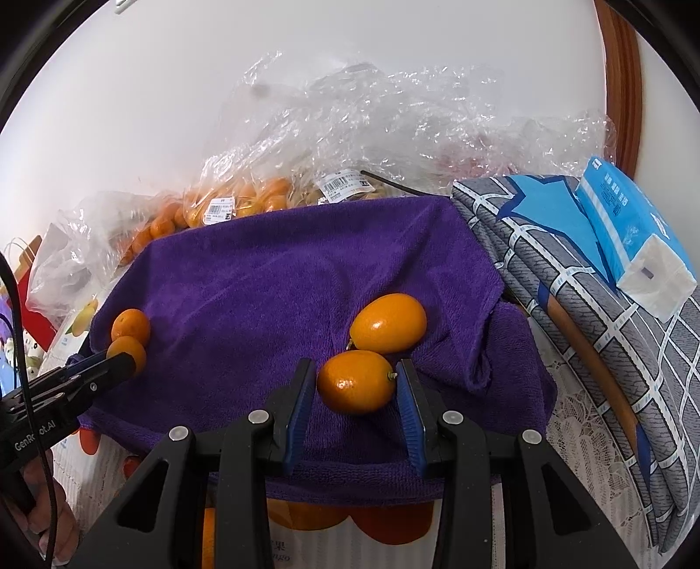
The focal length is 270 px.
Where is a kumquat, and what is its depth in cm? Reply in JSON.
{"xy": [355, 382], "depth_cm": 10.7}
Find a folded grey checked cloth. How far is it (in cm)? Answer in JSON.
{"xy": [569, 280], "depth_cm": 11.5}
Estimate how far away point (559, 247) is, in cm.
13.8
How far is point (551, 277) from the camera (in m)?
0.12
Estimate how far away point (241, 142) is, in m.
0.31
